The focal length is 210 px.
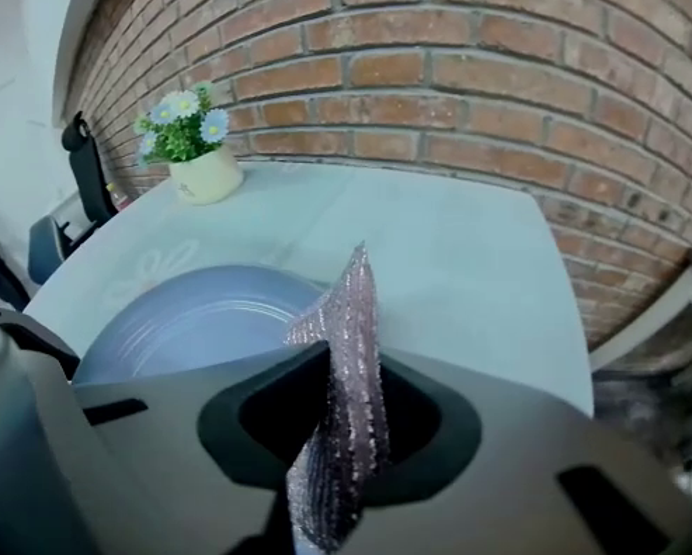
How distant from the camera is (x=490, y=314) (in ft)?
0.488

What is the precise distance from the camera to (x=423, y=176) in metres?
0.294

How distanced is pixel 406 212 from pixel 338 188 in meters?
0.107

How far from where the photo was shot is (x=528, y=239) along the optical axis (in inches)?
7.55

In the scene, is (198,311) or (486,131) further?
(486,131)

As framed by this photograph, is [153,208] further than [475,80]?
Yes

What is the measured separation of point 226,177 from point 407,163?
0.296 m

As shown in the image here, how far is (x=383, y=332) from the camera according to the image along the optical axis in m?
0.152

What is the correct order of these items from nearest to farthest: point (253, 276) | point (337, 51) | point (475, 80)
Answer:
1. point (253, 276)
2. point (475, 80)
3. point (337, 51)

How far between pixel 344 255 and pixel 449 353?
122 millimetres

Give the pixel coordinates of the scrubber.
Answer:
[350, 367]

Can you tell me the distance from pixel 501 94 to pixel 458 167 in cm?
12.5

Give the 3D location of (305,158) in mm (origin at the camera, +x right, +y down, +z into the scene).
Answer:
(-79, -227, 365)

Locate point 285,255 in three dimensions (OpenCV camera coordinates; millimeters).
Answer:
(-61, -22, 210)

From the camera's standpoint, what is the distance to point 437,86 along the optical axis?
0.670 feet

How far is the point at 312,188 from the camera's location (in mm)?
292

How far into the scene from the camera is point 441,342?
0.142 m

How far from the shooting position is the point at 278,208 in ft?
0.877
